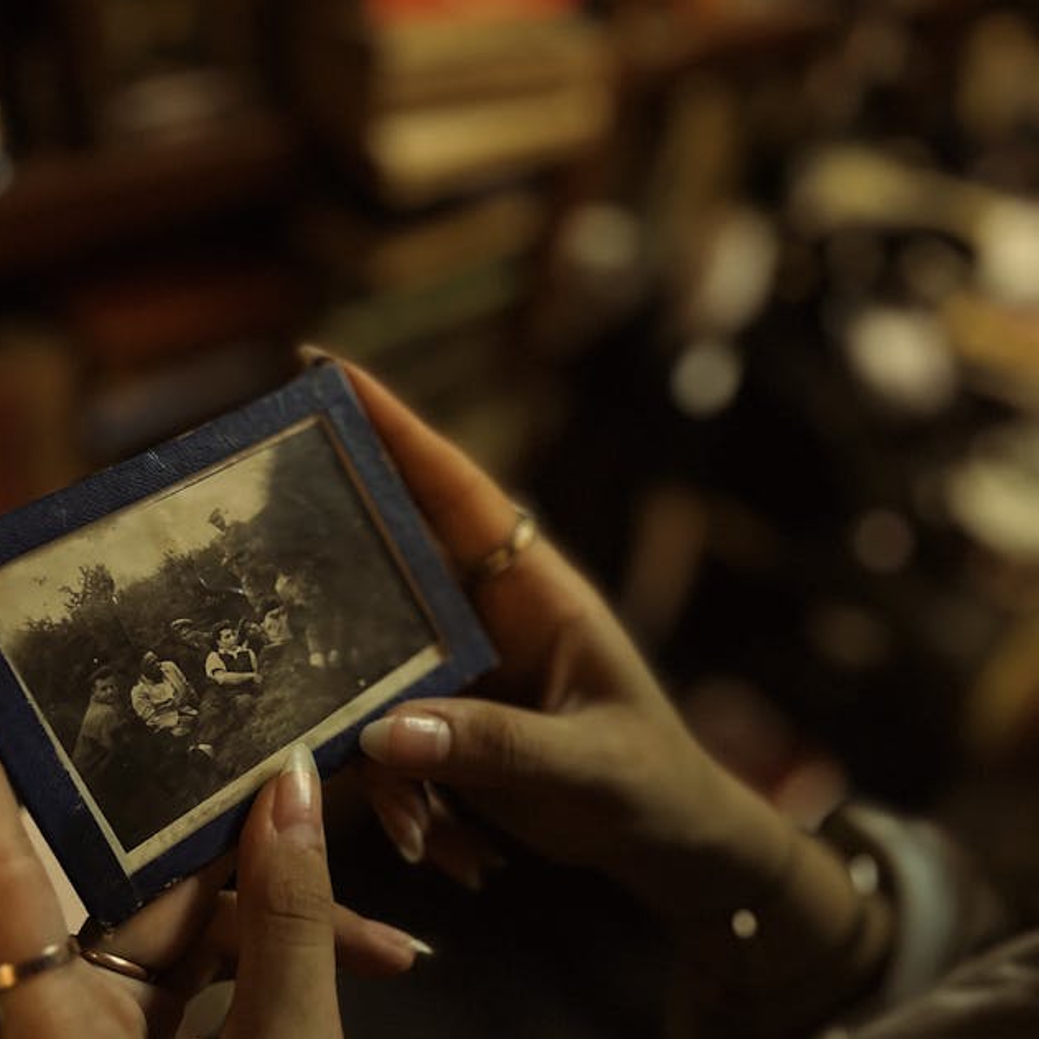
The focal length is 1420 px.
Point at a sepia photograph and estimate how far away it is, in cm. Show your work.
Pixel: (198, 628)
Edges: (0, 751), (410, 499)
Apparent size = √((410 − 0)² + (751 − 499)²) = 481 px
Actual size ≈ 8.6 cm
Depth = focal length × actual size / apparent size = 1420 × 8.6 / 481 = 25.4 cm
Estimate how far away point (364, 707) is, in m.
0.276
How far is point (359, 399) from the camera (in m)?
0.288
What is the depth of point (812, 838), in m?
0.344
